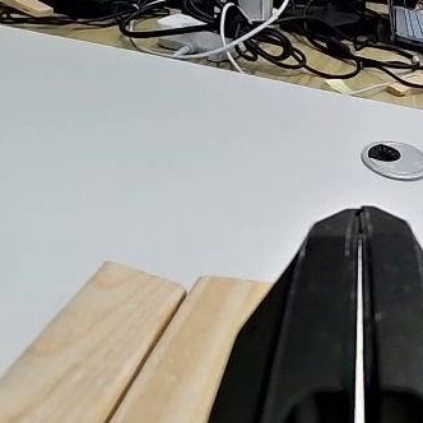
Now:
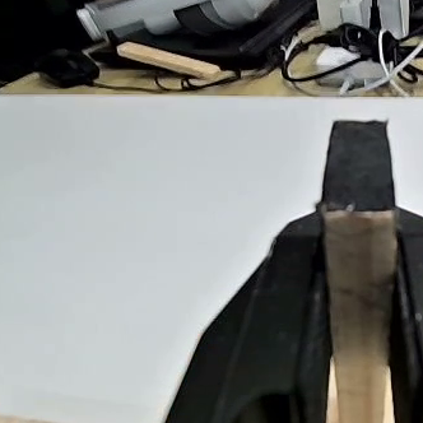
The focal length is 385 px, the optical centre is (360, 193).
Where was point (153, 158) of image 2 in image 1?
out of view
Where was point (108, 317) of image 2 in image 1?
out of view
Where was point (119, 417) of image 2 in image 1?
out of view
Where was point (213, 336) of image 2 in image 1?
on the gripper
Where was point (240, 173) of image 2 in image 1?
[4, 98]
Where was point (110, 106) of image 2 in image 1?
out of view
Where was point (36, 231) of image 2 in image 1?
out of view
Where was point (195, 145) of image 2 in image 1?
out of view
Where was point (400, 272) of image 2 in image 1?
on the gripper
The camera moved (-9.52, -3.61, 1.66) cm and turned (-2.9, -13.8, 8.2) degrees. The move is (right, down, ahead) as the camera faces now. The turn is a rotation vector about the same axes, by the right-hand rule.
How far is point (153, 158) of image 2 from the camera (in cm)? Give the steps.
In image 1: out of view, so can't triangulate
Depth ≈ 34.0 cm
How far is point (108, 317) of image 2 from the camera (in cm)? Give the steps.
In image 1: out of view, so can't triangulate
Depth ≈ 21.0 cm
